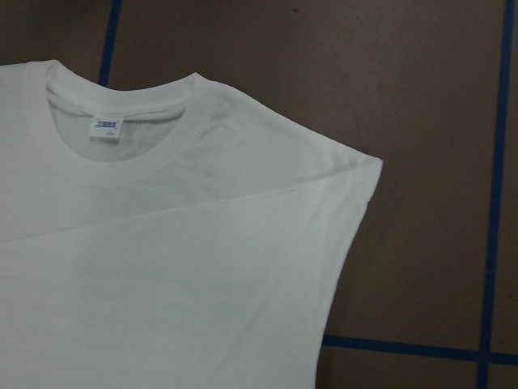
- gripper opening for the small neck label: 3.0 centimeters.
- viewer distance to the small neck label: 37.4 centimeters.
